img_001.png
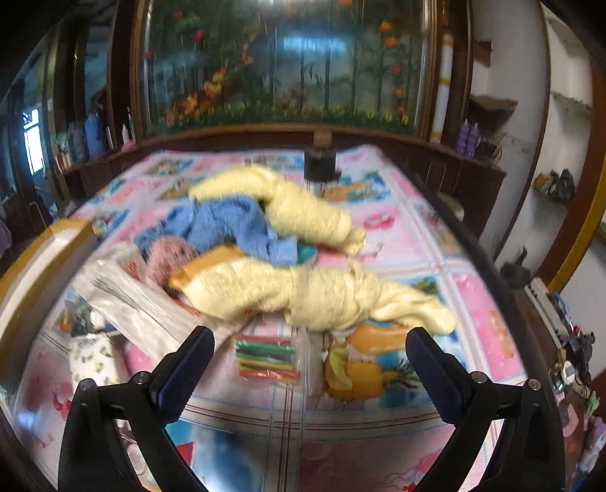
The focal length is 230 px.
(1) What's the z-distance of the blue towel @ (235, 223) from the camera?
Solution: ~20.8 cm
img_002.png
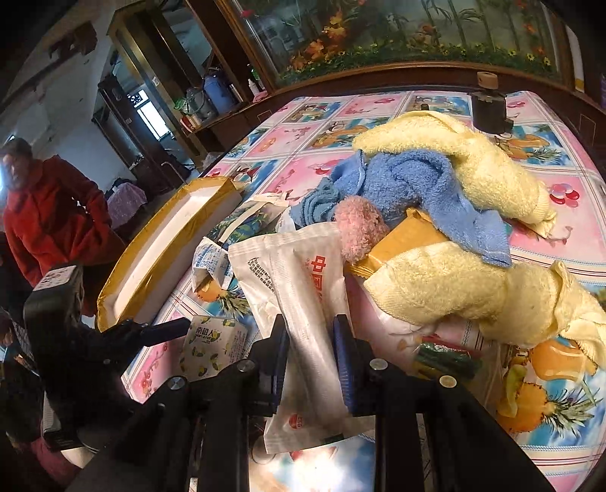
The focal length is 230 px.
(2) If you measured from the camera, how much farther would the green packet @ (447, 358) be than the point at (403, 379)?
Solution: ~4.3 cm
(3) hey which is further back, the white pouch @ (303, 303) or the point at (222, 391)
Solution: the white pouch @ (303, 303)
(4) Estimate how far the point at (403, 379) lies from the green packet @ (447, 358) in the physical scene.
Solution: ~6.7 cm
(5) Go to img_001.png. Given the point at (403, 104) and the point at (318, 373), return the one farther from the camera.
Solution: the point at (403, 104)
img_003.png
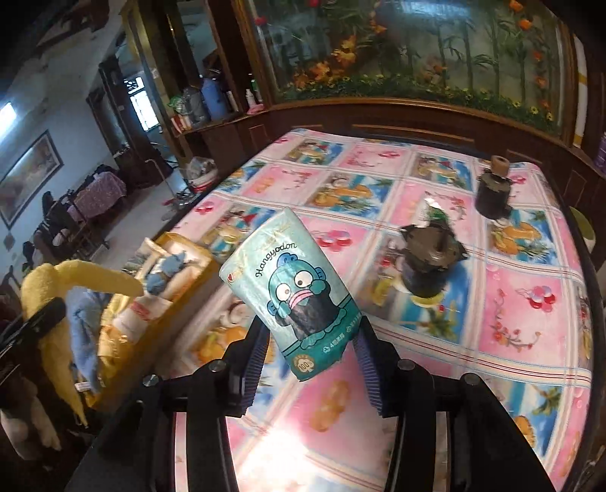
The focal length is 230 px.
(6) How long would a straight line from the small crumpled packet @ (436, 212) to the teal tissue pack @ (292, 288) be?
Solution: ~26.2 cm
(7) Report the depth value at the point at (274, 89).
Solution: ~121.0 cm
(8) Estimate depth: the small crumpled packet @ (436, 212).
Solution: ~27.8 cm
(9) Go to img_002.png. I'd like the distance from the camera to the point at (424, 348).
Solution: ~12.3 cm
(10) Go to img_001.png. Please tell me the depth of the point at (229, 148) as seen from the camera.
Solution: ~62.6 cm
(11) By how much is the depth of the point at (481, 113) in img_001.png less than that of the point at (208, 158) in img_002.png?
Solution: 92.7 cm
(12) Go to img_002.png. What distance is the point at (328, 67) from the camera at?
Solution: ~98.7 cm
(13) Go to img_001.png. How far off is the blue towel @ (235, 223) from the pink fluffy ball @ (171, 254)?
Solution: ~6.7 cm
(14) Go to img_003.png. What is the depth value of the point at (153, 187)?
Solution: ~302.4 cm
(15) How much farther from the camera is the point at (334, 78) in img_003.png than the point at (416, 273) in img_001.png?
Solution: 77.1 cm
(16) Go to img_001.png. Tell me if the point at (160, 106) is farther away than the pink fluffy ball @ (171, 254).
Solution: yes
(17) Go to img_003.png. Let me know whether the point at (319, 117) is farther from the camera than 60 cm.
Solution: yes
